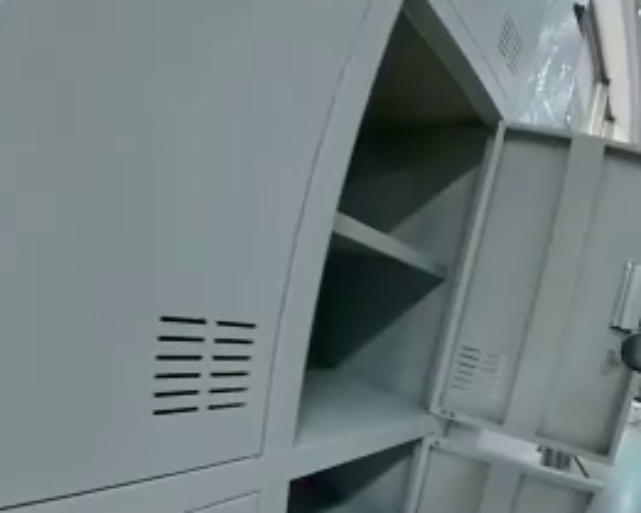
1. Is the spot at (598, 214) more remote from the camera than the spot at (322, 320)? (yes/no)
No.
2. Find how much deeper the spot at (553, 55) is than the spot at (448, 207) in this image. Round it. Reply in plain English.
The spot at (553, 55) sits deeper in the scene than the spot at (448, 207), by 8 in.
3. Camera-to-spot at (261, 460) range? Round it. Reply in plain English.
The depth at the spot at (261, 460) is 11 in.
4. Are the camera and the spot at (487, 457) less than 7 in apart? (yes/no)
No.
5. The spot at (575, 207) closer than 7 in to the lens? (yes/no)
No.
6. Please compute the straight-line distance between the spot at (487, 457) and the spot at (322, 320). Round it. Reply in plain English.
In the real scene, the spot at (487, 457) and the spot at (322, 320) are separated by 15 in, point to point.
